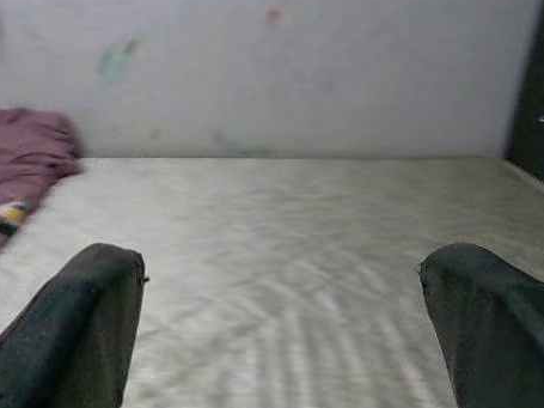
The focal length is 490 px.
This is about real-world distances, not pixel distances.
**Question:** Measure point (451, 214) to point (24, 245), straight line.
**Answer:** It comes to 86.5 centimetres.

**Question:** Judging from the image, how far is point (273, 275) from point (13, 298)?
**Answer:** Somewhere around 41.2 centimetres.

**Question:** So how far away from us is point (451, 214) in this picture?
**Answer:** It's roughly 106.4 centimetres from the lens.

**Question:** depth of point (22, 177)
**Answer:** Looks like 108.0 centimetres.

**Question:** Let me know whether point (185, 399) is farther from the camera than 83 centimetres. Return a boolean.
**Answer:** false

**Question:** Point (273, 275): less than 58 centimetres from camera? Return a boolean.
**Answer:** false

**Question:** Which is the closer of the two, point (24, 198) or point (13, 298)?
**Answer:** point (13, 298)

